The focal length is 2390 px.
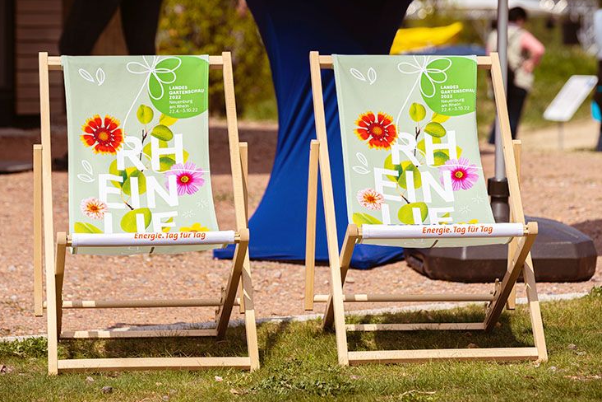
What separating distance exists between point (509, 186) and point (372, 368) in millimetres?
993

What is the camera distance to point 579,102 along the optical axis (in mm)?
26461

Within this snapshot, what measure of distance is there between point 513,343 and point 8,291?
2.71m

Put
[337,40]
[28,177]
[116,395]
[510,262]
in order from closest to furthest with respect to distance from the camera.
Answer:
[116,395] → [510,262] → [337,40] → [28,177]

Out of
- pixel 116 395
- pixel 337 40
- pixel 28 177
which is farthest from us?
pixel 28 177

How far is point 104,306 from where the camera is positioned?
8.78 meters

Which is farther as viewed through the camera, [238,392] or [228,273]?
[228,273]

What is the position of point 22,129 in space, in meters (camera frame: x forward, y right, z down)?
(22.11, -2.58, -0.66)

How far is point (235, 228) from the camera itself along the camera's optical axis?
1349 centimetres

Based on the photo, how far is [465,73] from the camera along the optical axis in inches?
358

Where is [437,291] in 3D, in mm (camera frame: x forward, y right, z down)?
(10744, 612, 405)

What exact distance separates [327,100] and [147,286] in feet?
4.28

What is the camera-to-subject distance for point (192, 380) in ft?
25.9

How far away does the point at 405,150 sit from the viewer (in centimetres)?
895

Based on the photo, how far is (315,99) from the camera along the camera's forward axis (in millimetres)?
8811

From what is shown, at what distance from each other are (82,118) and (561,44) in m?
53.8

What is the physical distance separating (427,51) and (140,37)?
862 inches

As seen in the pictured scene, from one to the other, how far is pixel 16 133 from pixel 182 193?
41.8 ft

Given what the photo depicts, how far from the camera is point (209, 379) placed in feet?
25.9

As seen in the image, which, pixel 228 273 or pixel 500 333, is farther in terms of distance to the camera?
pixel 228 273

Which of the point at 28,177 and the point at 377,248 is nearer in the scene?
the point at 377,248

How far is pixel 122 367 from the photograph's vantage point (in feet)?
26.1

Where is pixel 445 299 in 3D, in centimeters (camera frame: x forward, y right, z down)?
(925, 56, 38)
